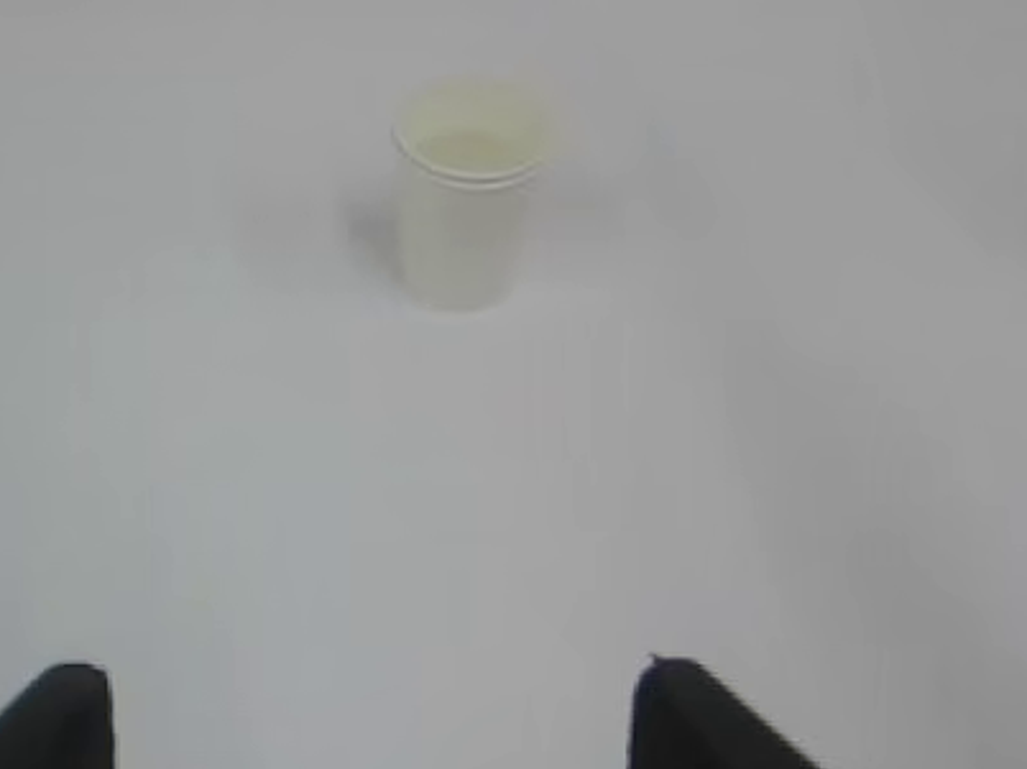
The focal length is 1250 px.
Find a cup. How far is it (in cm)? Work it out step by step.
Location: (471, 136)
Opposite edges: (471, 77), (471, 307)
Size in the image = 307 − 77 = 230 px
Real size ≈ 10.0 cm
Depth = focal length × real size ÷ size in the image = 1250 × 10.0 ÷ 230 = 54.3 cm
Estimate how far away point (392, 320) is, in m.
0.557
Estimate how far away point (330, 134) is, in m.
0.640
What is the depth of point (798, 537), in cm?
48.2
